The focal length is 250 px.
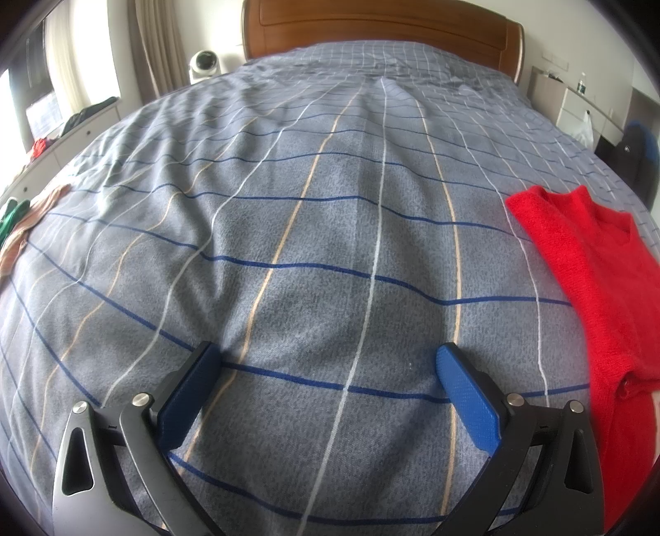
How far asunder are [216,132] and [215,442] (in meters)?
0.321

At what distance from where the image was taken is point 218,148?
0.230 metres

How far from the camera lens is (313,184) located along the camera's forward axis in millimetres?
174

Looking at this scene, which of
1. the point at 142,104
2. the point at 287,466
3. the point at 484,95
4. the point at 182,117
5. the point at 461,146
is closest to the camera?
the point at 287,466

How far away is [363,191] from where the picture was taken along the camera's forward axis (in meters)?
0.167

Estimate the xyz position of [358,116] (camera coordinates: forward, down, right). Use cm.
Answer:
(26.5, -18.9, 3.7)

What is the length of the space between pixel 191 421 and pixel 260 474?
32mm

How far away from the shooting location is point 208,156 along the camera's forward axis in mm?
221

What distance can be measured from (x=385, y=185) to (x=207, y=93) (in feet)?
2.017

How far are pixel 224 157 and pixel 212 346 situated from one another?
0.630 ft

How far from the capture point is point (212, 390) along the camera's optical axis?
3.69 inches

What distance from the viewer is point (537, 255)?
5.35 inches

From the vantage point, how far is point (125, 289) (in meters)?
0.117

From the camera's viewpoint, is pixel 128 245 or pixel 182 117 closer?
pixel 128 245

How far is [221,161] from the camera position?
0.690 ft

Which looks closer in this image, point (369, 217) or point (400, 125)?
point (369, 217)

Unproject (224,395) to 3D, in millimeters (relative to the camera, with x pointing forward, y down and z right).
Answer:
(93, 51, -43)

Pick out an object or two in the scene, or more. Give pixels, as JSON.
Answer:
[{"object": "red knit sweater", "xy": [594, 280]}, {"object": "wooden headboard", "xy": [380, 29]}]
